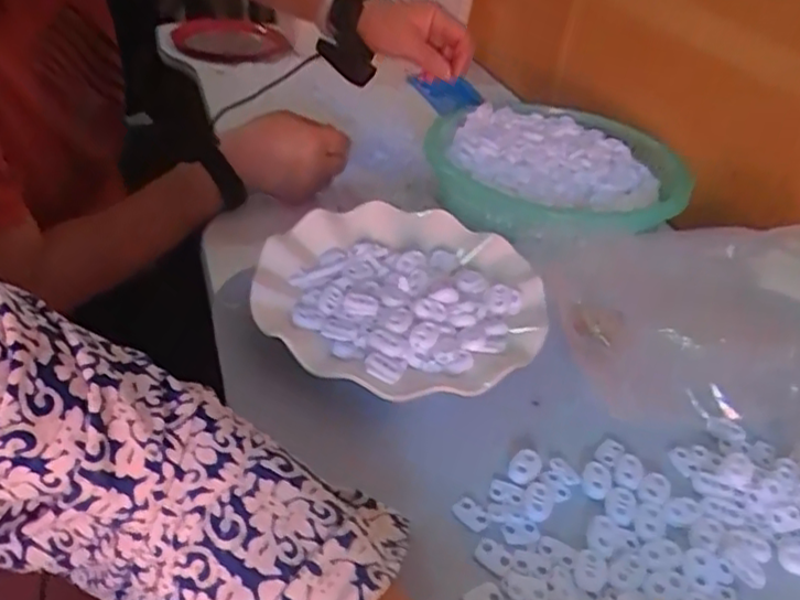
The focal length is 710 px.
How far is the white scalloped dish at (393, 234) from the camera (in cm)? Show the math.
Endpoints: (261, 250), (542, 347)
Physical span ≈ 19.4 cm
Span in pixels = √((542 - 261)² + (347 - 250)²) = 297 px
Depth = focal length · physical span / span in pixels = 710 · 19.4 / 297 = 46.4 cm
